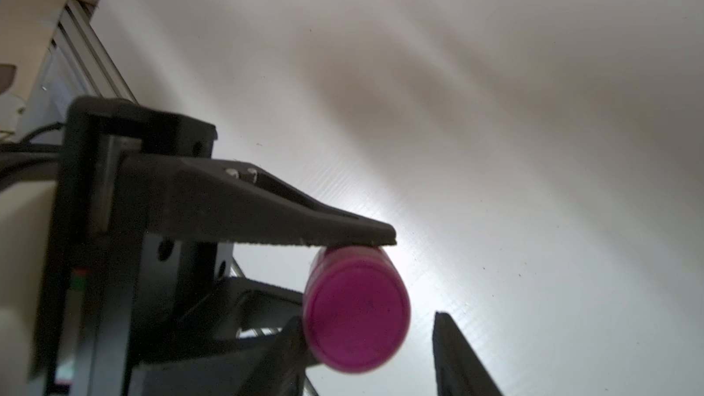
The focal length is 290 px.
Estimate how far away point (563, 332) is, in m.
0.194
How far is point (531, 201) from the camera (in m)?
0.199
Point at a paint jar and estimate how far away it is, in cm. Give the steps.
Pixel: (357, 308)
Endpoints: (302, 309), (410, 309)
Span in the image = 410 - 302 = 108 px
Physical span ≈ 3.4 cm
Distance = focal length * physical span / span in the image = 290 * 3.4 / 108 = 9.1 cm
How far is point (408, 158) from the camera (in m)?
0.231
